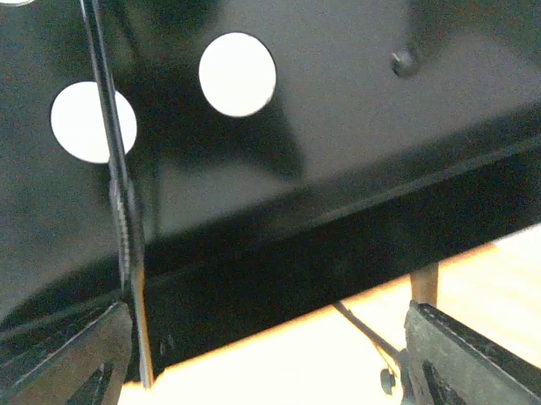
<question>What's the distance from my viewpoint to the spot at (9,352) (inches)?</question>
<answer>Depth: 4.6 inches.</answer>
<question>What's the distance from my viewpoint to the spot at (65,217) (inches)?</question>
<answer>Depth: 4.2 inches.</answer>
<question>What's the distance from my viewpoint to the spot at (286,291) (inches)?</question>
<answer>Depth: 4.5 inches.</answer>
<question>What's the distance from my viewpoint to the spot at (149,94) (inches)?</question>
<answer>Depth: 3.8 inches.</answer>
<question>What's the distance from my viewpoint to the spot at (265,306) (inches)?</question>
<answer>Depth: 4.4 inches.</answer>
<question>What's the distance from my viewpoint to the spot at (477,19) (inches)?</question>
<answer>Depth: 4.2 inches.</answer>
